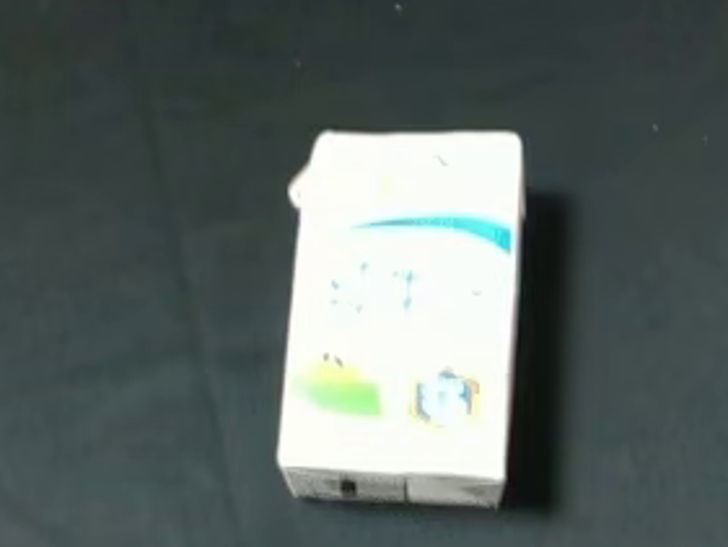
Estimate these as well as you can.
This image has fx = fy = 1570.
At which pixel can you see the milk carton, and how far away, in m?
[405, 320], 0.462 metres
What's the z-distance of the surface at [317, 335] from the camera?
0.464 metres
